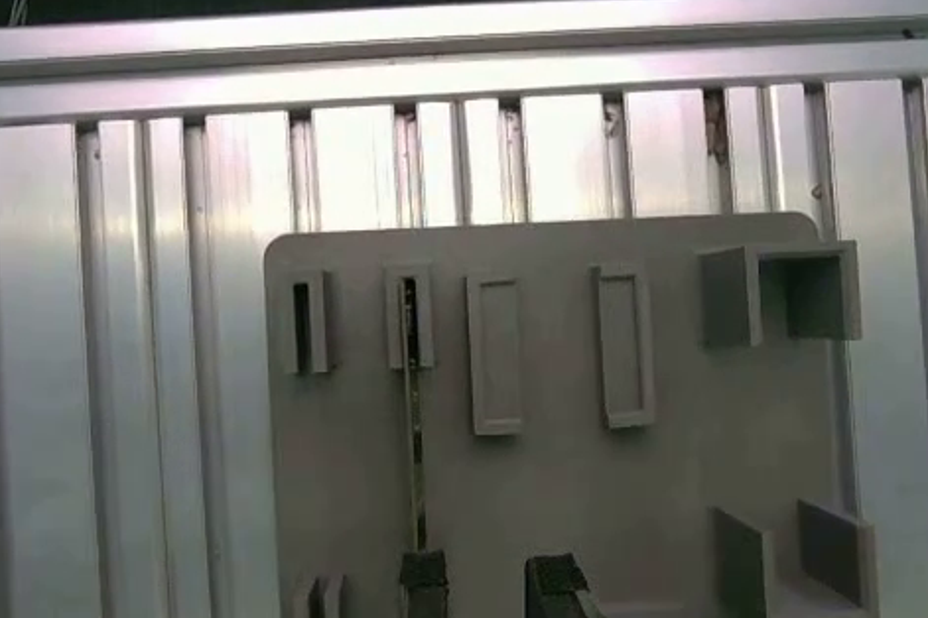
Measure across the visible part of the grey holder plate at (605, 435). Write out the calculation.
Physical size ≈ 20.7 cm
Opposite edges: (278, 497), (835, 467)
Size in pixels = √((835 - 278)² + (497 - 467)²) = 558 px
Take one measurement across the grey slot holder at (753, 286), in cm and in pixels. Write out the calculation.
Physical size ≈ 4.9 cm
Opposite edges: (705, 297), (858, 291)
Size in pixels = √((858 - 705)² + (297 - 291)²) = 153 px
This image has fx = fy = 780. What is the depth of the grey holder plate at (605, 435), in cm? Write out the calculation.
Distance = focal length × physical size / size in pixels = 780 × 20.7 / 558 = 28.9 cm
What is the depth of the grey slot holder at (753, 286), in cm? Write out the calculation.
Distance = focal length × physical size / size in pixels = 780 × 4.9 / 153 = 25.0 cm
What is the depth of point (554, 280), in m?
0.29
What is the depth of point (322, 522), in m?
0.28
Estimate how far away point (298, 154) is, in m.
0.30
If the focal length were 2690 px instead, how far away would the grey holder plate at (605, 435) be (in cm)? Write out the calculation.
Distance = focal length × physical size / size in pixels = 2690 × 20.7 / 558 = 99.8 cm
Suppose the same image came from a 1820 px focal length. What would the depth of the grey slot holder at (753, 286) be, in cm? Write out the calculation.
Distance = focal length × physical size / size in pixels = 1820 × 4.9 / 153 = 58.3 cm
